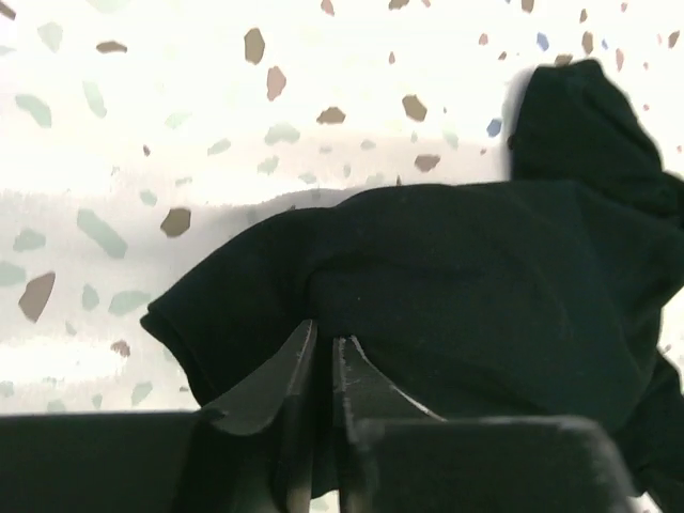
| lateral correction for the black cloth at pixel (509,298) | Right: 0.111 metres. |
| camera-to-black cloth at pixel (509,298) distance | 0.264 metres. |
